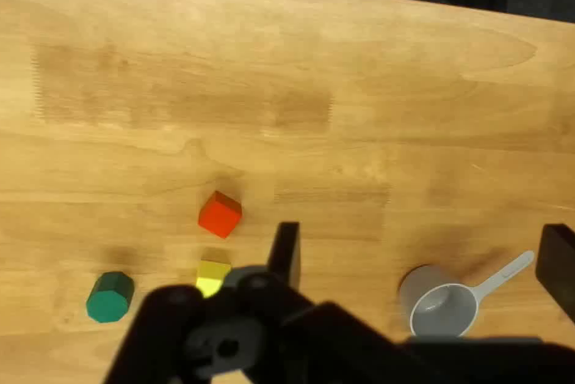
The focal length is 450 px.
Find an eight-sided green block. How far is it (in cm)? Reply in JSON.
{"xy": [109, 298], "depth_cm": 44.3}
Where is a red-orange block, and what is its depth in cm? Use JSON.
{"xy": [220, 215], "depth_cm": 44.9}
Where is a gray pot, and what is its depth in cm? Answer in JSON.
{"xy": [421, 285], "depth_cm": 53.1}
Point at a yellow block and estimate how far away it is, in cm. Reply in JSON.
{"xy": [210, 274], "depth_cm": 47.6}
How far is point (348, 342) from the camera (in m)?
0.087
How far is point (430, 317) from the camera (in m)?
0.573
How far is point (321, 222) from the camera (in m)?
0.511
